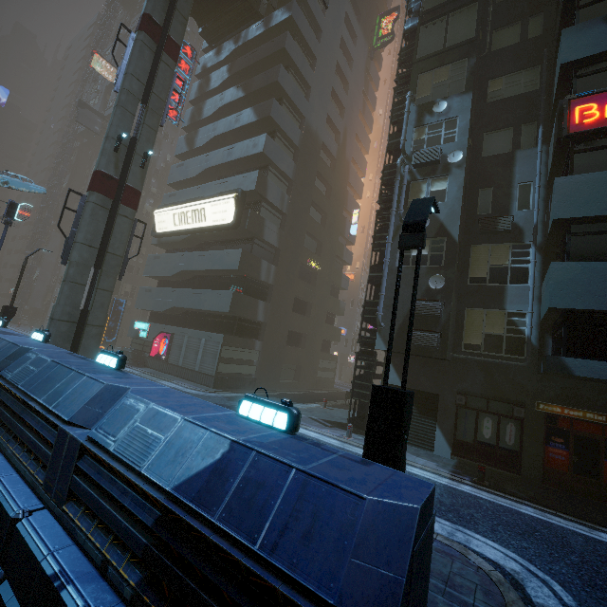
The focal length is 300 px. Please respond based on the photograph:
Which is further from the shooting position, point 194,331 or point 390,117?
point 194,331

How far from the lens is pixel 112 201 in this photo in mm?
15023

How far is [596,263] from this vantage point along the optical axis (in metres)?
9.23

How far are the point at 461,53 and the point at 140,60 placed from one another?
634 inches

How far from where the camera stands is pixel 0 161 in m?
78.8

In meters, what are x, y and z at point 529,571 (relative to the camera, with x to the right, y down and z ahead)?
(4.36, 5.17, 5.85)

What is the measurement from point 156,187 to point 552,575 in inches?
2071

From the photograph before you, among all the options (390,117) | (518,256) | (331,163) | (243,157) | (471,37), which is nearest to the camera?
(518,256)

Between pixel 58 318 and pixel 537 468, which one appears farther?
pixel 58 318

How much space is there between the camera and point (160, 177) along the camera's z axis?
4562cm

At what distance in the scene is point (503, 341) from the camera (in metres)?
12.7

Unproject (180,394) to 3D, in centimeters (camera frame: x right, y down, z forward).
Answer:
(-273, 202, 675)

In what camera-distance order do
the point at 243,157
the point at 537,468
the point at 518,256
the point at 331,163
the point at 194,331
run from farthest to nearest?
the point at 331,163
the point at 243,157
the point at 194,331
the point at 518,256
the point at 537,468

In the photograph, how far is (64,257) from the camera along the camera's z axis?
1366 centimetres

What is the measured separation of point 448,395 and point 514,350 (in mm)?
3215

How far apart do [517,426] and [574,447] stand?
67.1 inches

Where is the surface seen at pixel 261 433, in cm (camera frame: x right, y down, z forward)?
(-67, 207, 482)

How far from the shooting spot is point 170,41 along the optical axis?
661 inches

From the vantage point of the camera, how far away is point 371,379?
15273mm

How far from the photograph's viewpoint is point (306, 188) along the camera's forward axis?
27.0 metres

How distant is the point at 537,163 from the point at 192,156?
27.2 metres

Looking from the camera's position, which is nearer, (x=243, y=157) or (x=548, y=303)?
(x=548, y=303)

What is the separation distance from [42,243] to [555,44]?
61.1m
